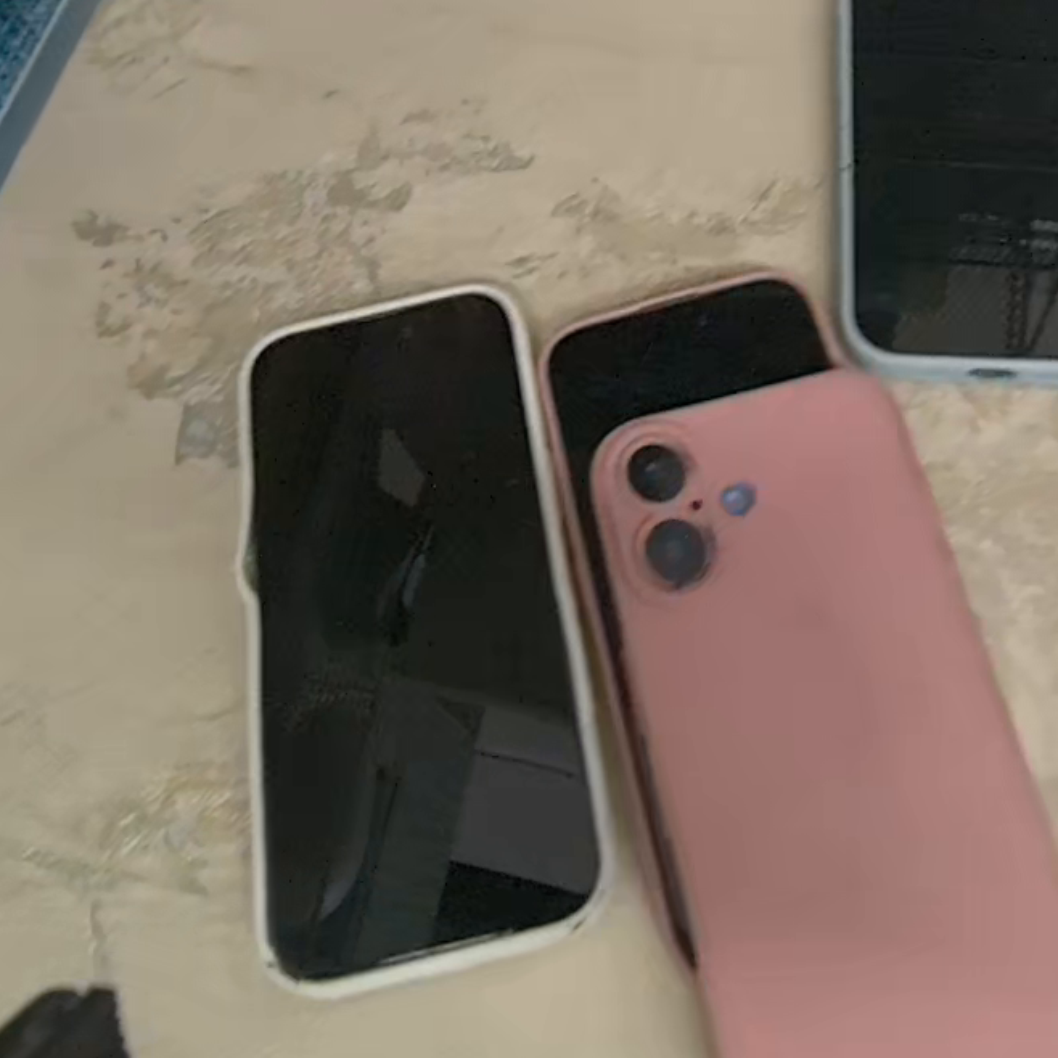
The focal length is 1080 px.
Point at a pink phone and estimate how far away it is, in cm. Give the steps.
Pixel: (848, 803)
Opposite edges: (668, 830), (1019, 742)
Size in the image = √((1019 - 668)² + (830 - 742)²) = 362 px
Physical size ≈ 7.3 cm
Depth = focal length × physical size / size in the image = 1080 × 7.3 / 362 = 21.8 cm
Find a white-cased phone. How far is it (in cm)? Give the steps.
Pixel: (418, 634)
Opposite edges: (393, 304), (436, 962)
Size in the image = √((436 - 393)² + (962 - 304)²) = 659 px
Physical size ≈ 14.7 cm
Depth = focal length × physical size / size in the image = 1080 × 14.7 / 659 = 24.1 cm
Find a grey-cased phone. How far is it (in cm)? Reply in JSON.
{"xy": [986, 134], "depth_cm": 28.7}
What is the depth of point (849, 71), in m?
0.303
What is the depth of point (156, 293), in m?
0.297
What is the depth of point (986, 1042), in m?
0.198
